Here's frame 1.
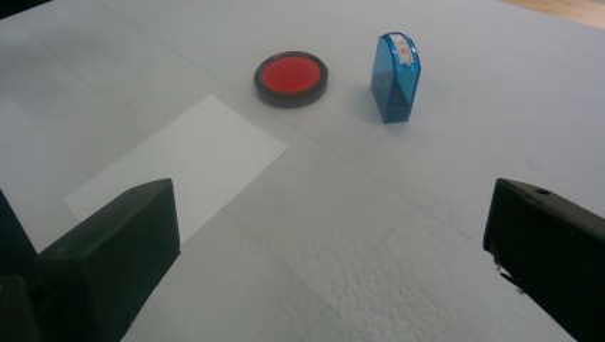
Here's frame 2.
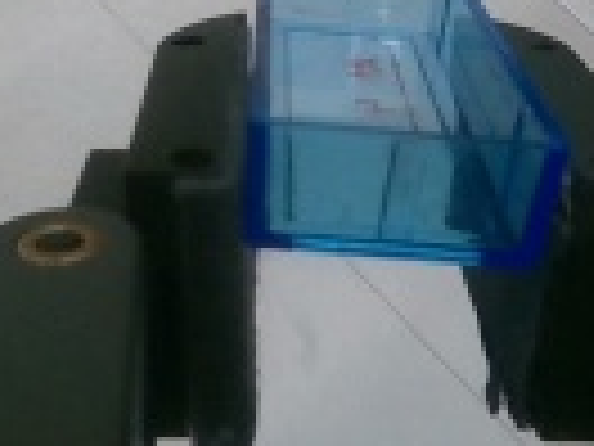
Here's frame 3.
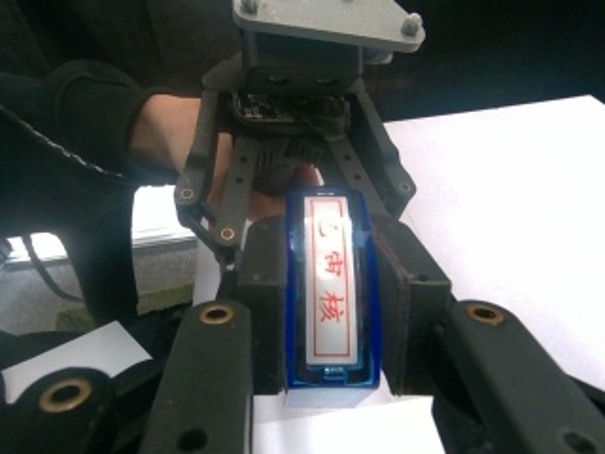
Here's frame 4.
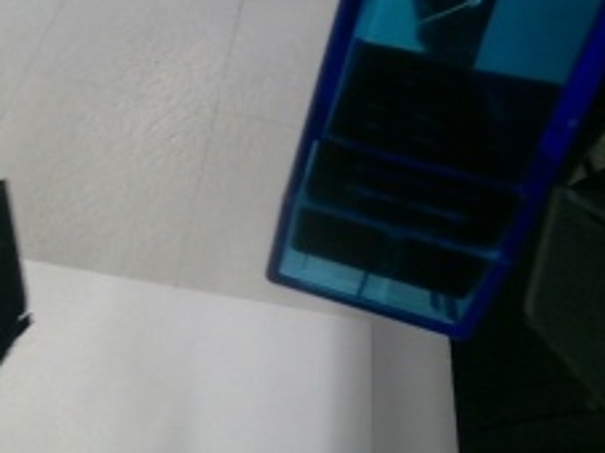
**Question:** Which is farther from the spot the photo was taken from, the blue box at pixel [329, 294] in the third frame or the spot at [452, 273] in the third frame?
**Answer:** The spot at [452, 273] in the third frame.

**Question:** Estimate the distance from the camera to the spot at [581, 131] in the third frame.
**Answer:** Roughly 0.473 m.

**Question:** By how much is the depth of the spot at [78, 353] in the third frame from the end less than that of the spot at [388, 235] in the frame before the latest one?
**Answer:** 0.025 m.

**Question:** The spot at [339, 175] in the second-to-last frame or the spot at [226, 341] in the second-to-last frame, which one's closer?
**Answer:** The spot at [226, 341] in the second-to-last frame.

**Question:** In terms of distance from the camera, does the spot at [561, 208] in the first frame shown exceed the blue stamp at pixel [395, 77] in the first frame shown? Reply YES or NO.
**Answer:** NO.

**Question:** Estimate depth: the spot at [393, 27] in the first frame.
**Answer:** Roughly 0.345 m.

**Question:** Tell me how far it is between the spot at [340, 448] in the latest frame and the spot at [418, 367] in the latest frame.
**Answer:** Roughly 0.047 m.

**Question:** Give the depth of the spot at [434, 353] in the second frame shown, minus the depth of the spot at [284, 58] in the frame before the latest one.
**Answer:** 0.058 m.

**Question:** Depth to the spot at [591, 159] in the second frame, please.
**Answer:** Roughly 0.090 m.

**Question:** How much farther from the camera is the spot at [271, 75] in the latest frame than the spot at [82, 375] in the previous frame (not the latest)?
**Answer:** 0.244 m.

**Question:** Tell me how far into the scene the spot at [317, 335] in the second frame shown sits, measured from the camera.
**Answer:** Roughly 0.196 m.

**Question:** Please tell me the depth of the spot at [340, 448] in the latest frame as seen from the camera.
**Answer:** Roughly 0.195 m.

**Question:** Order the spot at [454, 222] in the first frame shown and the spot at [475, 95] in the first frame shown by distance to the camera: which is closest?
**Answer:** The spot at [454, 222] in the first frame shown.

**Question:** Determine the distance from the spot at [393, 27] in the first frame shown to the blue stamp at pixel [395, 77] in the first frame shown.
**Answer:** Roughly 0.152 m.

